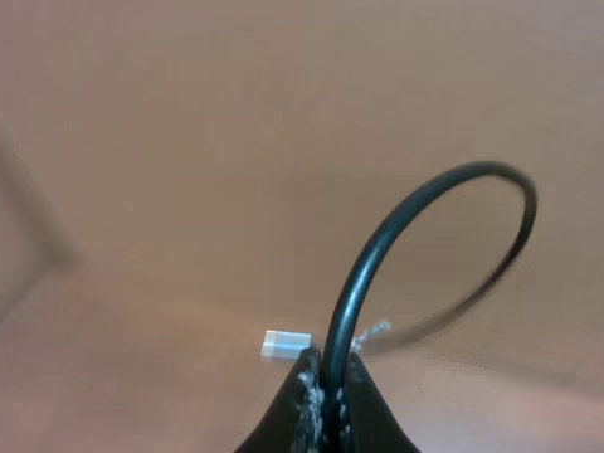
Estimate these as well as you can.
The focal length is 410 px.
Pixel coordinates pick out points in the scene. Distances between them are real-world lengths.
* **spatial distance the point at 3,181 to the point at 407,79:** 24 in
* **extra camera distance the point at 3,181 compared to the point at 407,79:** 11 in
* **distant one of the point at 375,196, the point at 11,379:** The point at 11,379
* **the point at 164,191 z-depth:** 21 in
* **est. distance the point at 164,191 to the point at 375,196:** 11 in
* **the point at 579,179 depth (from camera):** 13 in
